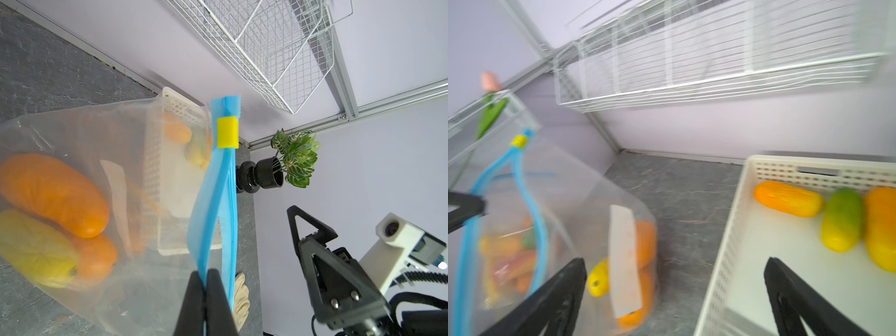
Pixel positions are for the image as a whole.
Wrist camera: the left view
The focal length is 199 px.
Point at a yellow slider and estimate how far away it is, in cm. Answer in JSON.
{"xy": [228, 132], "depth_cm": 9.8}
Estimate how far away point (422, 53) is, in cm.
47.7
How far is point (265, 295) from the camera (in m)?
0.775
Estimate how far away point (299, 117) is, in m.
0.748
